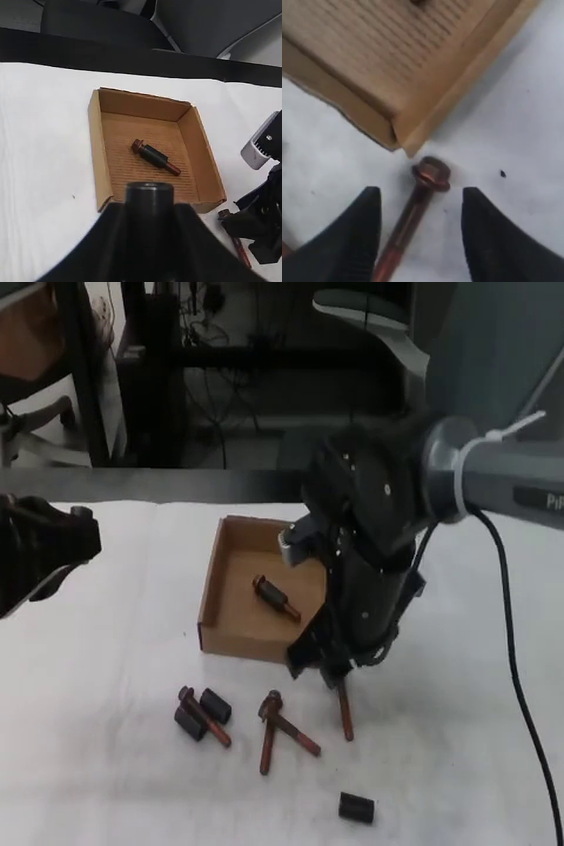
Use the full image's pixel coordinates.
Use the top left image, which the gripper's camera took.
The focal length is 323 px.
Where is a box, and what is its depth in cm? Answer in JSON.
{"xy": [98, 154], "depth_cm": 37.5}
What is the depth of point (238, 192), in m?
0.473
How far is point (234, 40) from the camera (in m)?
0.903
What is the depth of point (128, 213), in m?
0.111
